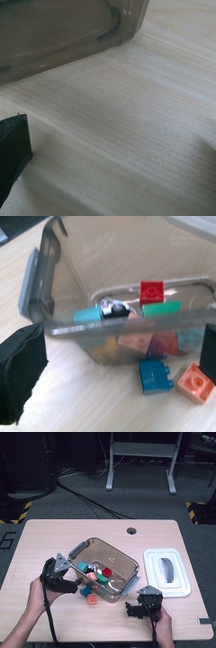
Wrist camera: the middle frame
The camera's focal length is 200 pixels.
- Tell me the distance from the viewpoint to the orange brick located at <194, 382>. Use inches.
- 8.3 in.
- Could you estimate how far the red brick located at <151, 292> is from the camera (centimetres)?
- 27.3 cm.
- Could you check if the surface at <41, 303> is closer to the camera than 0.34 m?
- Yes.
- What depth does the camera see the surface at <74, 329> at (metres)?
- 0.137 m.
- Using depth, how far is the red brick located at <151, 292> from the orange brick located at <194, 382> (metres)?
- 0.128 m.
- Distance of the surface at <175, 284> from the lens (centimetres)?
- 30.1 cm.
